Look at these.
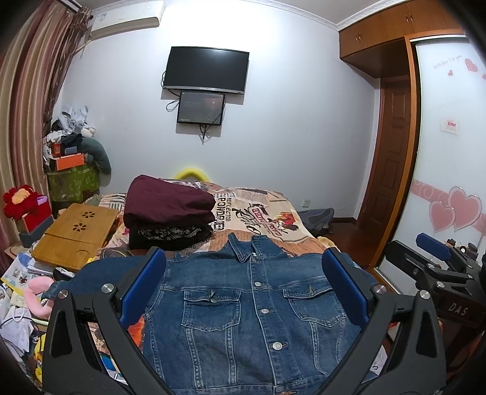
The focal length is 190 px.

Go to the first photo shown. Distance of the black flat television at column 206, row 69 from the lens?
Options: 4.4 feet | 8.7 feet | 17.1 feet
4.4 feet
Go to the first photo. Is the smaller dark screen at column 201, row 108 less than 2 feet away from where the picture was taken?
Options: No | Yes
No
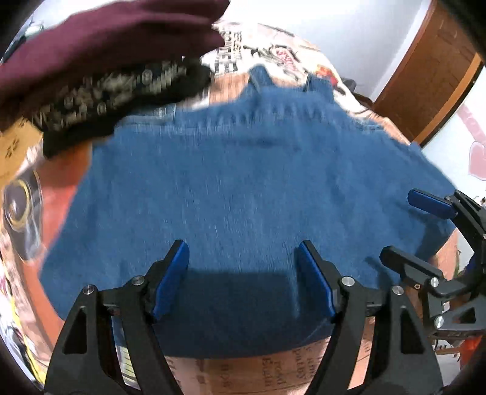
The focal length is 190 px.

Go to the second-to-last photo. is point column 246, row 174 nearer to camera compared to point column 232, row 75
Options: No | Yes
No
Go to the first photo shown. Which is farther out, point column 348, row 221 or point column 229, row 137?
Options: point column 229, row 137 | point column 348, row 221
point column 348, row 221
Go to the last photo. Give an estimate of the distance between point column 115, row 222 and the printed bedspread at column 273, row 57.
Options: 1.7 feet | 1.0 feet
1.7 feet
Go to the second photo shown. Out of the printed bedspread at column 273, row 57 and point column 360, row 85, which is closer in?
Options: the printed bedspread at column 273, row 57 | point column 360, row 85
the printed bedspread at column 273, row 57
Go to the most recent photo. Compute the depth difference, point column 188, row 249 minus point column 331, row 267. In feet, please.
0.1 feet
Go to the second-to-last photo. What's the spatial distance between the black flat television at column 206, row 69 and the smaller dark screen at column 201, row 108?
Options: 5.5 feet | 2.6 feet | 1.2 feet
1.2 feet
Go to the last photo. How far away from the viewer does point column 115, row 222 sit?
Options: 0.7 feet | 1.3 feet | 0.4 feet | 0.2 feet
0.4 feet
